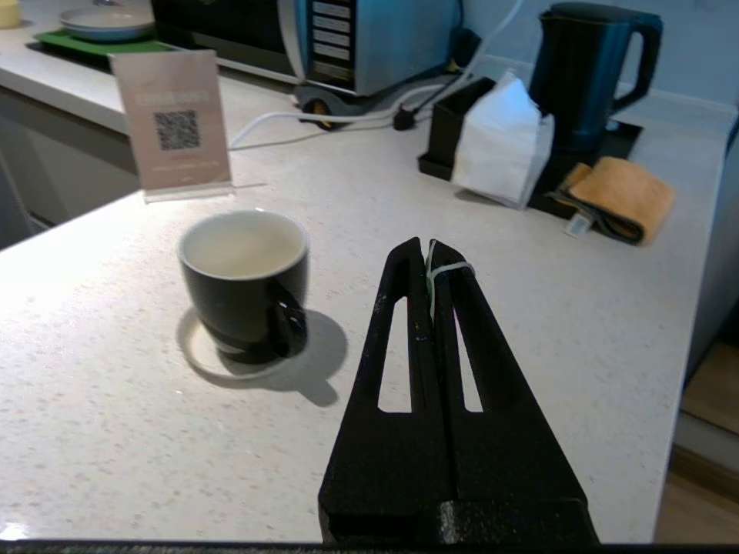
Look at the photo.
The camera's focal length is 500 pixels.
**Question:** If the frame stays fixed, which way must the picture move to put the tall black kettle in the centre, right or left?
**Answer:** left

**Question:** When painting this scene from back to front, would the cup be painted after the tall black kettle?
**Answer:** yes

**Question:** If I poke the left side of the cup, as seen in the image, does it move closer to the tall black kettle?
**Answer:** yes

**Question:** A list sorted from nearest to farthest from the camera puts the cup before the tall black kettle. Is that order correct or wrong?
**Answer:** correct

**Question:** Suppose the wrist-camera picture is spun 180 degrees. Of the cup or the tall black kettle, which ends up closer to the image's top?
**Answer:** the cup

